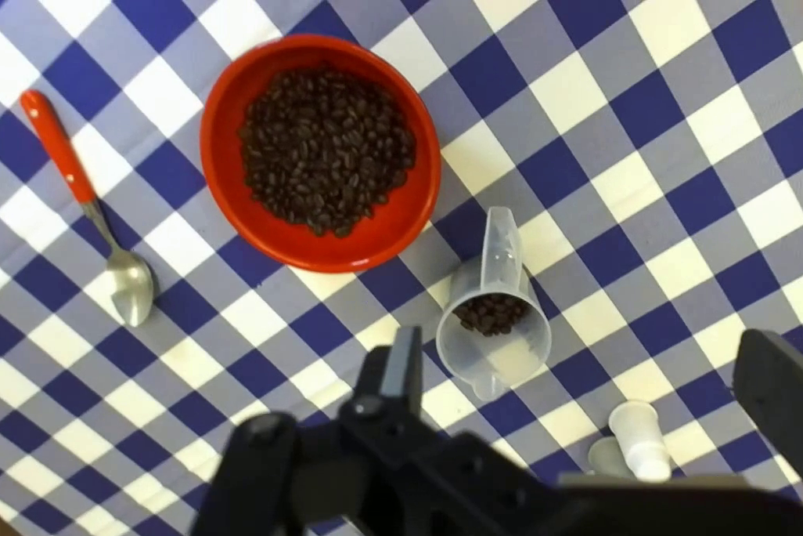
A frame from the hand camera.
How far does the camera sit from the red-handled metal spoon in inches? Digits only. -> 18.8
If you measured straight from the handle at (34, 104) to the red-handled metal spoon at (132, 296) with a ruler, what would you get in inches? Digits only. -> 6.2
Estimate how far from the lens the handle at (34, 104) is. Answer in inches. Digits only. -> 16.5
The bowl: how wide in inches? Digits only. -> 6.4
